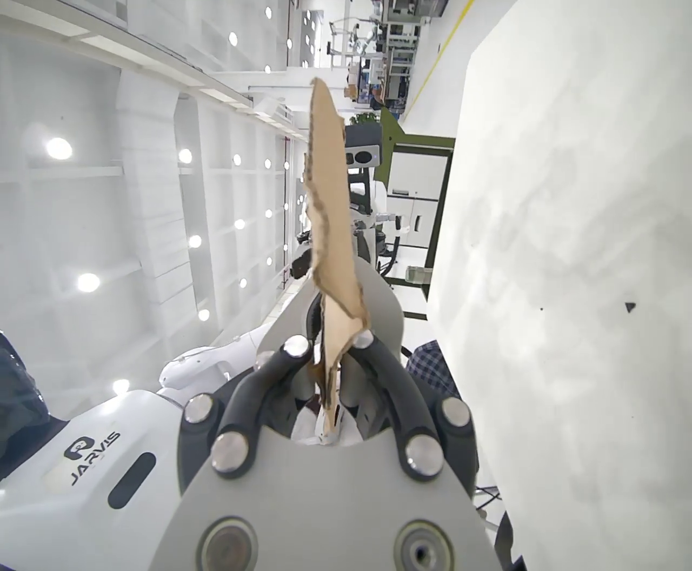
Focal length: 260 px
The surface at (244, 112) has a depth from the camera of 4.8 m.
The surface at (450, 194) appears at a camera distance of 0.5 m.
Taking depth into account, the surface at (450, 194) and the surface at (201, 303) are 5.4 m apart.
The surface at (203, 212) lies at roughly 4.5 m from the camera.
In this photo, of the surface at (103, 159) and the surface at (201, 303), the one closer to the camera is the surface at (103, 159).
